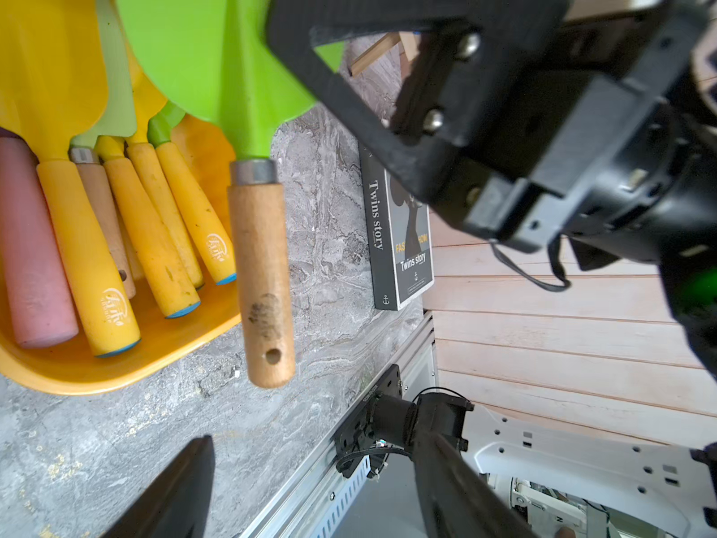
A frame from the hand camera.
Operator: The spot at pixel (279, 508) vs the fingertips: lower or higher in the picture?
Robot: lower
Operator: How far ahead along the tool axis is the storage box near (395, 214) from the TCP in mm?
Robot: 390
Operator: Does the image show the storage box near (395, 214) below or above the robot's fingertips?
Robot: above
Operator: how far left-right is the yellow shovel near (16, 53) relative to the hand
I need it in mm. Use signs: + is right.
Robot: -133
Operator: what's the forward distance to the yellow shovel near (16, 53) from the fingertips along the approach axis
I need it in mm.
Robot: 100
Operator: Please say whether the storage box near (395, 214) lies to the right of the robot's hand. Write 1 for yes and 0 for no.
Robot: 1
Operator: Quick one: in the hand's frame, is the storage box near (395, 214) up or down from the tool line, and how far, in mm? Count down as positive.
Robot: 43
